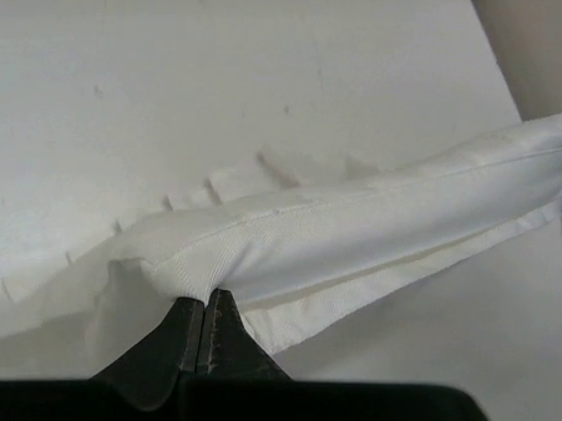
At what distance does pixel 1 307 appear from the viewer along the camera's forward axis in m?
0.36

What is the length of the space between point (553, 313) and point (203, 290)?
648mm

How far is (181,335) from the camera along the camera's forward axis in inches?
3.95

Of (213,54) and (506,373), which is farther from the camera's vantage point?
(506,373)

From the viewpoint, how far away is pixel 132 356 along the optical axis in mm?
88

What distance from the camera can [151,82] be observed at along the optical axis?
1.578ft

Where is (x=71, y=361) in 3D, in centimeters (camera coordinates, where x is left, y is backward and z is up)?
(17.0, -37.4, -12.3)

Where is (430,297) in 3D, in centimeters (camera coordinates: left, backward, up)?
(-16.8, -57.1, -9.9)

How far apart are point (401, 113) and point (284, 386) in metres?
0.63

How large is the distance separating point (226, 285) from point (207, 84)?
38.5 cm

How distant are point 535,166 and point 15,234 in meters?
0.37

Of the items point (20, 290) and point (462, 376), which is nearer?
point (20, 290)

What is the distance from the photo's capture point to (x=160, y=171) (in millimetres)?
459

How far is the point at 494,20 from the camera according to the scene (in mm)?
778

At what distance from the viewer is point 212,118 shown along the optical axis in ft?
1.65

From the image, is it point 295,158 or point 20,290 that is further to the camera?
point 295,158

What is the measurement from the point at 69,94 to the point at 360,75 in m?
0.34

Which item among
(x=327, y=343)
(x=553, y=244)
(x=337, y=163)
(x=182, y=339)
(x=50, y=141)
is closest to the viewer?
(x=182, y=339)

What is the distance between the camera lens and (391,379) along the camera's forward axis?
51.6cm

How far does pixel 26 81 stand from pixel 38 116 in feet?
0.11

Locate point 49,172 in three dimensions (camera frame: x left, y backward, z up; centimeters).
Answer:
(20.2, -40.9, 3.4)

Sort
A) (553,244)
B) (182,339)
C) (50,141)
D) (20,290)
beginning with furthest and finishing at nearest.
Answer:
1. (553,244)
2. (50,141)
3. (20,290)
4. (182,339)

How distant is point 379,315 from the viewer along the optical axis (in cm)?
53.0
